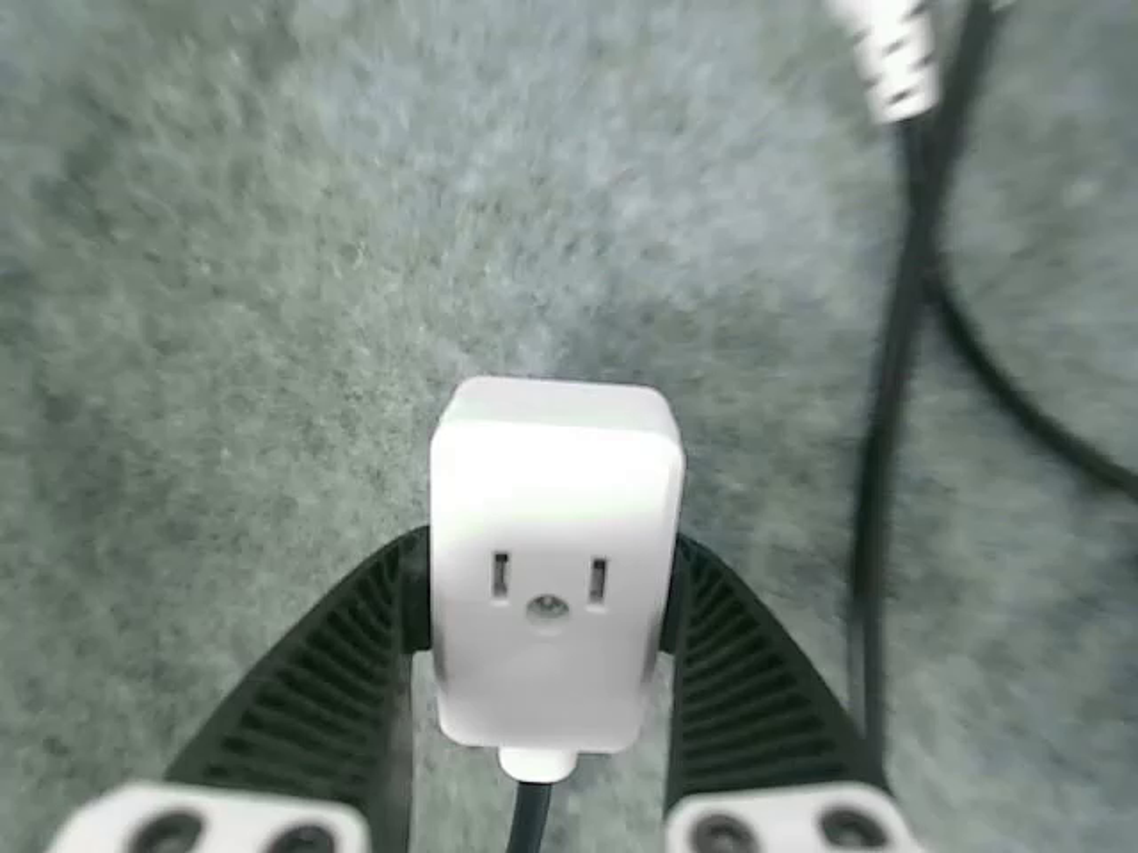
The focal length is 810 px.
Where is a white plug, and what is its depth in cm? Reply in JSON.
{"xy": [555, 475], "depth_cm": 10.5}
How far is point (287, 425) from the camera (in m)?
0.156
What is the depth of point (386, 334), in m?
0.153
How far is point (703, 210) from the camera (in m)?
0.145
